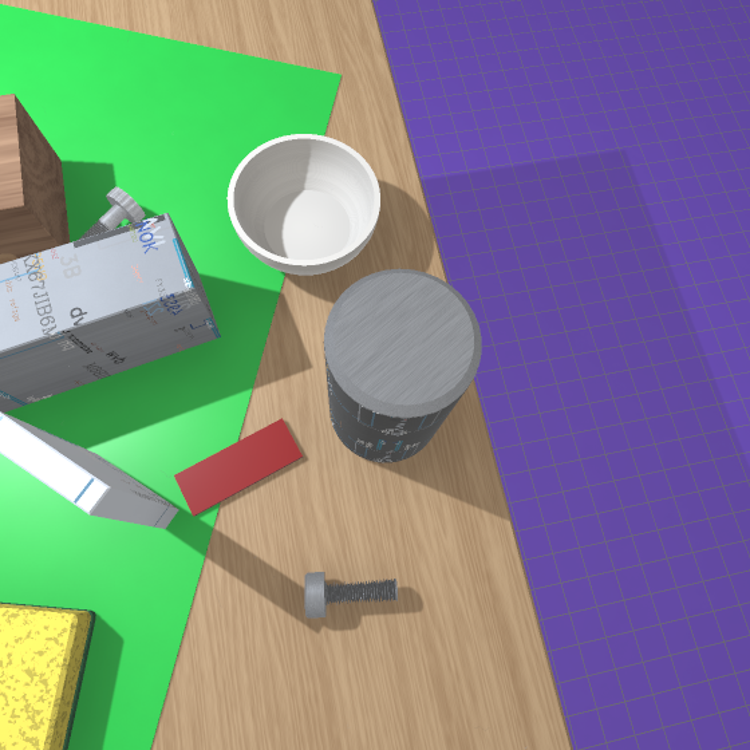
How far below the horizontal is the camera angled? 72 degrees
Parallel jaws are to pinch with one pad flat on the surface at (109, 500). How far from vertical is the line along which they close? 89 degrees
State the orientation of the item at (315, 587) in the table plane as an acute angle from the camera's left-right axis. 3 degrees
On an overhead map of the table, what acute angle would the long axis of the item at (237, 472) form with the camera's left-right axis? 30 degrees
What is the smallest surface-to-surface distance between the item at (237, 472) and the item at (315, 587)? 59 millimeters
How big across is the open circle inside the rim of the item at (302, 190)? 84 millimeters
